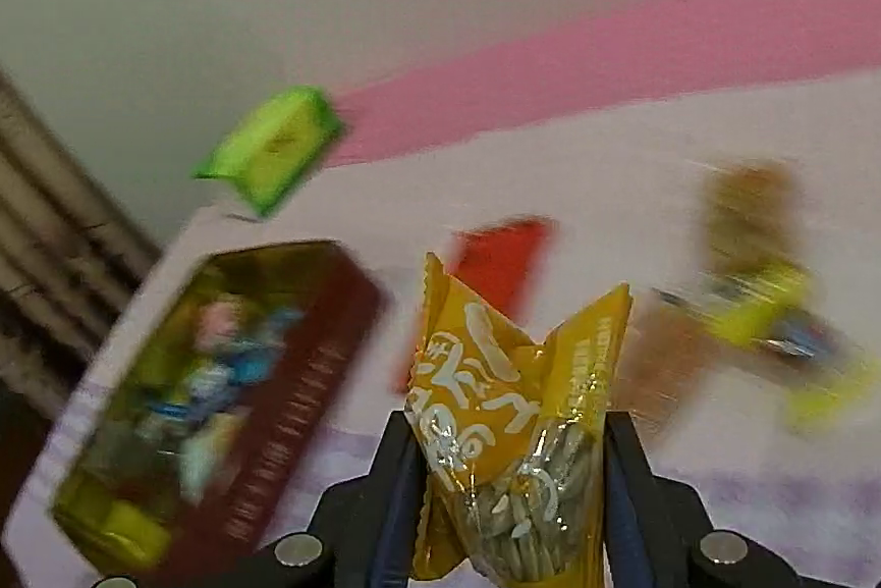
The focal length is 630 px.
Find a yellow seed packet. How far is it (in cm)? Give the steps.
Pixel: (504, 413)
Edge pixels: (422, 449), (602, 461)
Apparent size = √((602 - 422)² + (461 - 449)²) = 180 px
Real size ≈ 2.9 cm
Depth = focal length · real size / apparent size = 630 · 2.9 / 180 = 10.2 cm
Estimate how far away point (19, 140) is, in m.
0.880
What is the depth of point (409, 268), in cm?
39.0
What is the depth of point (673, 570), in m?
0.072
